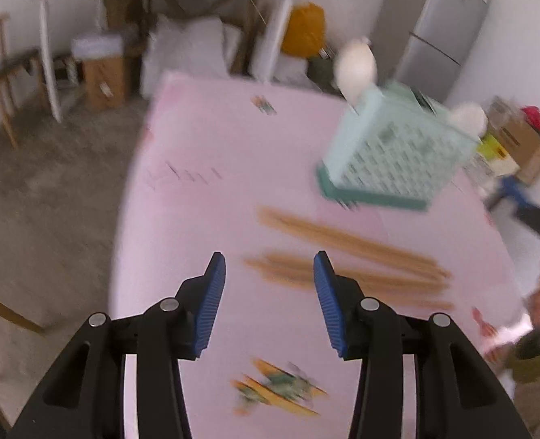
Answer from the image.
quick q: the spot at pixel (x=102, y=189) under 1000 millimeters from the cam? yes
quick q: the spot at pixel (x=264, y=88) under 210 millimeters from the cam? no
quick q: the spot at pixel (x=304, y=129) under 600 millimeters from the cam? yes
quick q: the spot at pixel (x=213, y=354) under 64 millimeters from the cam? no
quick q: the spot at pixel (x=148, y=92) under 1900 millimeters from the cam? yes
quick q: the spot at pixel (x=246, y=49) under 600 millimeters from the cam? no
